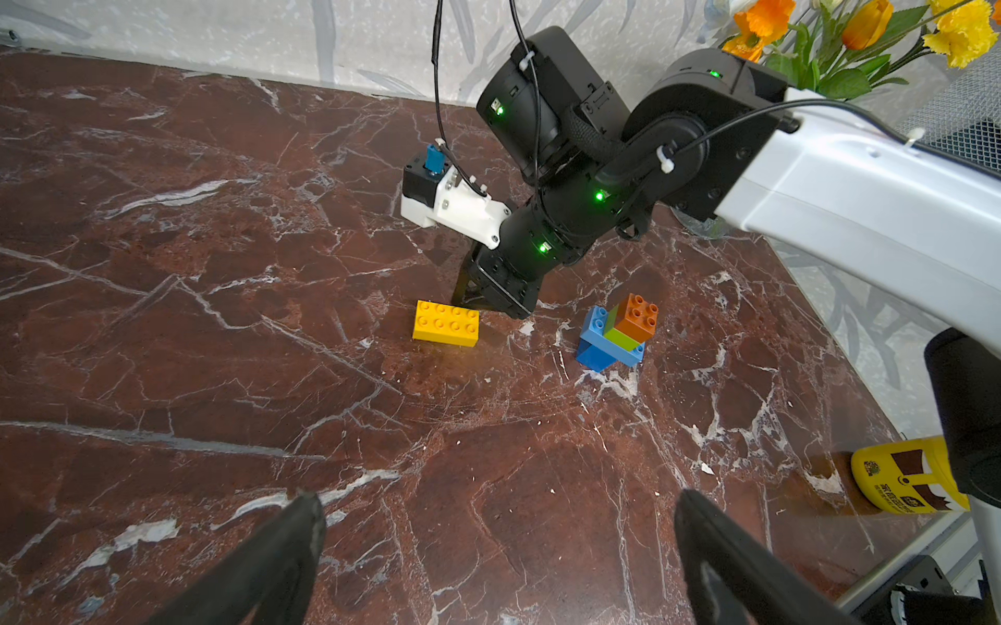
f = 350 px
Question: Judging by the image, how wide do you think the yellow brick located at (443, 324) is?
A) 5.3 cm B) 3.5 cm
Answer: B

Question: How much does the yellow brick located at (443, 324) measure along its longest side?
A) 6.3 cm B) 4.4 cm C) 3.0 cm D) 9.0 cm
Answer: A

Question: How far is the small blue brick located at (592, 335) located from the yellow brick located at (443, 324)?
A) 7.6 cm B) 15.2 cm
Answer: B

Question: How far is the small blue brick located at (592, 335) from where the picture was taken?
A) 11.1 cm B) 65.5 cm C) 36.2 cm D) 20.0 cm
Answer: C

